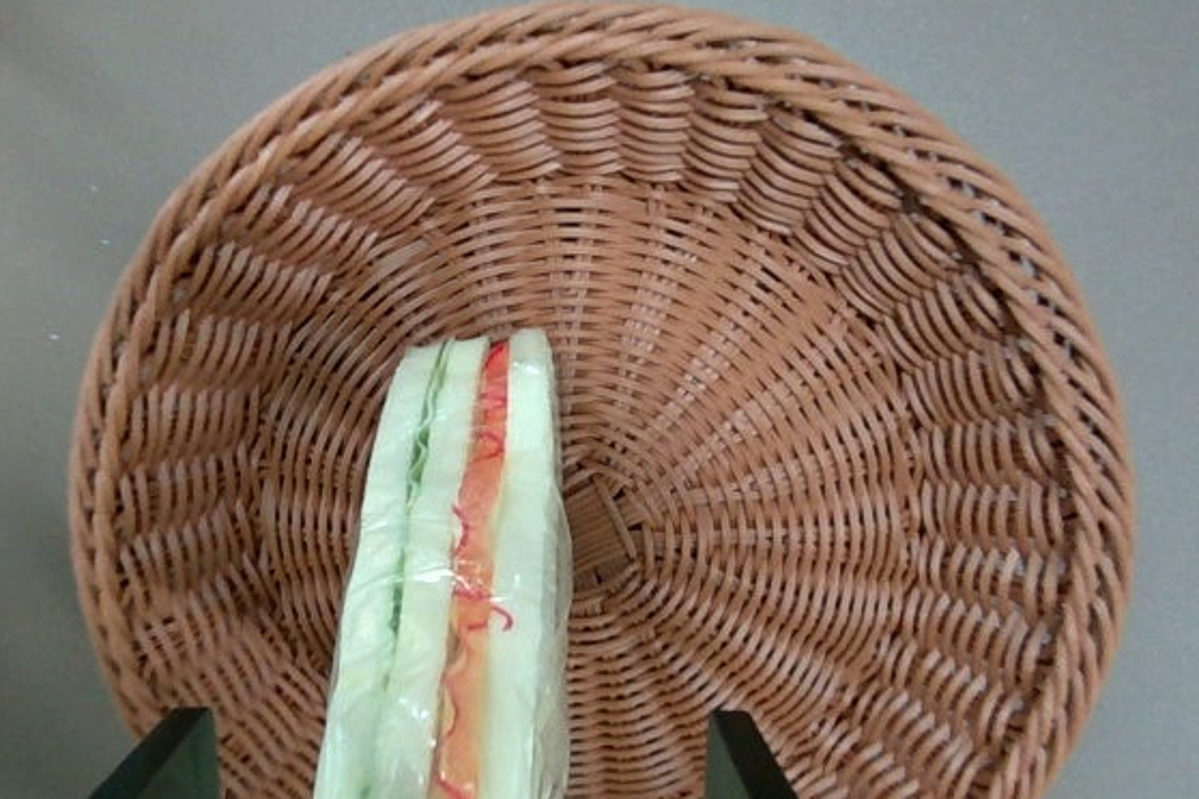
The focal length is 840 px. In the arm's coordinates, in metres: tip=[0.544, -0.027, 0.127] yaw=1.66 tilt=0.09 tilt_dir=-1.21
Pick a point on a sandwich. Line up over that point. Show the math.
Sandwich: at (450, 638)
Where the gripper would land: (488, 658)
Offset right in the picture ≈ -0.010 m
Offset up in the picture ≈ 0.003 m
Picture right, in the arm's axes = (cos(yaw), sin(yaw)) = (cos(1.66), sin(1.66)) = (-0.089, 0.996)
Picture up, in the arm's axes = (-sin(yaw), cos(yaw)) = (-0.996, -0.089)
Move = offset right × picture right + offset up × picture up = -0.010 × (-0.089, 0.996) + 0.003 × (-0.996, -0.089) = (-0.002, -0.010) m
New position = tip + move = (0.544, -0.027) + (-0.002, -0.010) = (0.542, -0.037) m
Length of the move = √((-0.002)² + (-0.010)²) = 0.010 m
Lined up before the move (within 0.02 m)? 0.010 < 0.02, so yes
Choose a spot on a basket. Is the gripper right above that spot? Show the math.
Basket: at (826, 359)
Where the gripper would land: (488, 658)
Offset right in the picture ≈ 0.094 m
Offset up in the picture ≈ 0.062 m
Picture right, in the arm's axes = (cos(yaw), sin(yaw)) = (cos(1.66), sin(1.66)) = (-0.089, 0.996)
Picture up, in the arm's axes = (-sin(yaw), cos(yaw)) = (-0.996, -0.089)
Move = offset right × picture right + offset up × picture up = 0.094 × (-0.089, 0.996) + 0.062 × (-0.996, -0.089) = (-0.070, 0.088) m
New position = tip + move = (0.544, -0.027) + (-0.070, 0.088) = (0.474, 0.061) m
Length of the move = √((-0.070)² + 0.088²) = 0.112 m
Lined up (within 0.02 m)? 0.112 ≥ 0.02, so no
